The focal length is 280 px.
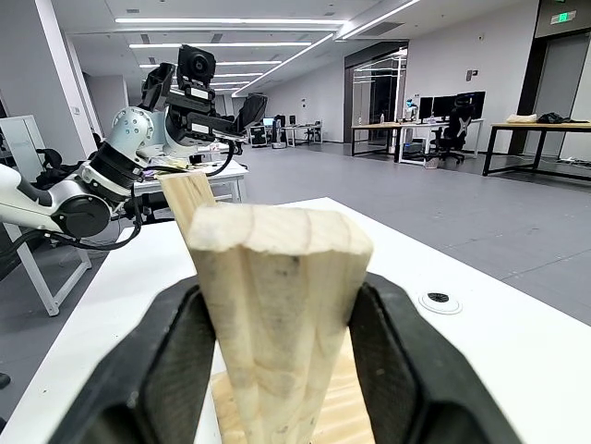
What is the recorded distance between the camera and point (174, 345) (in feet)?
0.204

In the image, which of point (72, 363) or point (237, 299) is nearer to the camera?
point (237, 299)

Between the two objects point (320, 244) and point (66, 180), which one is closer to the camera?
point (320, 244)

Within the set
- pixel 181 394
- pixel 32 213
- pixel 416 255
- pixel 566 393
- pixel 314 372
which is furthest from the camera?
pixel 416 255

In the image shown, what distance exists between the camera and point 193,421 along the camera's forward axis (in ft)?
0.231

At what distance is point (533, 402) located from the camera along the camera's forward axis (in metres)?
0.263

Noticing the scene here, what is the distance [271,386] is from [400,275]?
43.4 centimetres

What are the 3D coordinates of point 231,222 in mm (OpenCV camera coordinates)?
(-15, -6, 71)

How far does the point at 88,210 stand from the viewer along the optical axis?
0.401m

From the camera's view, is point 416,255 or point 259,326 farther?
point 416,255

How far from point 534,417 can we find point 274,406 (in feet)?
0.948

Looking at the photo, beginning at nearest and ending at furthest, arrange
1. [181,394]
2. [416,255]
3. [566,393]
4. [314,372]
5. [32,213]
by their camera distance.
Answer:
[181,394] → [314,372] → [566,393] → [32,213] → [416,255]

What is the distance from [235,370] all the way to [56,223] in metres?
0.431

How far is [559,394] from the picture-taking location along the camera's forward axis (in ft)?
0.872

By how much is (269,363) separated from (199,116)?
0.367 meters

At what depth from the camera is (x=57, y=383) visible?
34.0cm

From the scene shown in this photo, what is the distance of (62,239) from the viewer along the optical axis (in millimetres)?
402

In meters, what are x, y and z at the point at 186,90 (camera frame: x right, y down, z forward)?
(-0.131, -0.198, 0.355)

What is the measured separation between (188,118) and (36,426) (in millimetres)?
388

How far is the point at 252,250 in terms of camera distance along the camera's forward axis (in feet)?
0.214

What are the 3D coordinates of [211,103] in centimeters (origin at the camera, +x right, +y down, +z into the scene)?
(-10.4, -19.0, 37.0)

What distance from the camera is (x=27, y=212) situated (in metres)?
0.359
